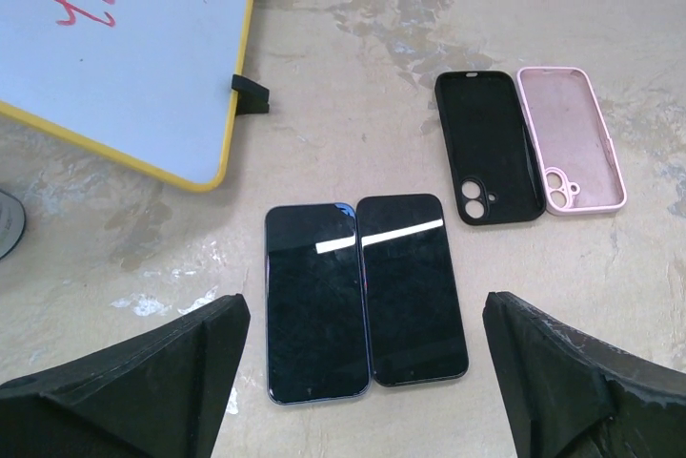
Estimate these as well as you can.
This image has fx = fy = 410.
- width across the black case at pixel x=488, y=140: 0.079 m.
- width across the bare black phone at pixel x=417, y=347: 0.069 m.
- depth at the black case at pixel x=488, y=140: 0.366 m.
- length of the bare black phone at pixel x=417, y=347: 0.143 m.
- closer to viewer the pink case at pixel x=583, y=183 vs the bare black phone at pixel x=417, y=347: The bare black phone.
